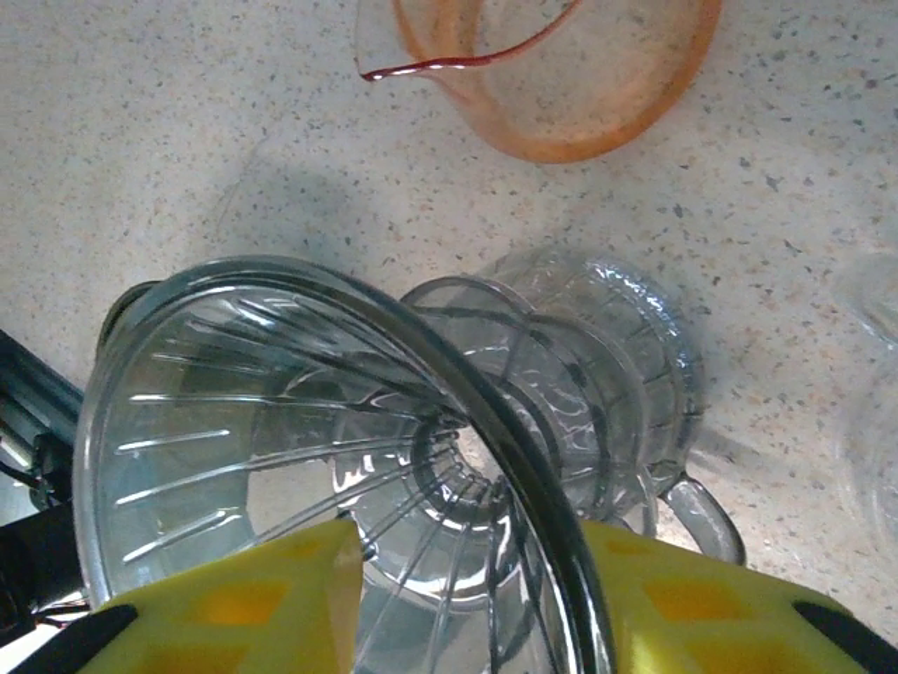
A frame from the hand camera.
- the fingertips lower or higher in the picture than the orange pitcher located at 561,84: Lower.
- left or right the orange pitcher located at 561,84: Right.
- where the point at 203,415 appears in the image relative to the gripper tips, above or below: Above.
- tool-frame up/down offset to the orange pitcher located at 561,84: 68 mm up.
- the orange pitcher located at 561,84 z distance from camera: 219 mm.
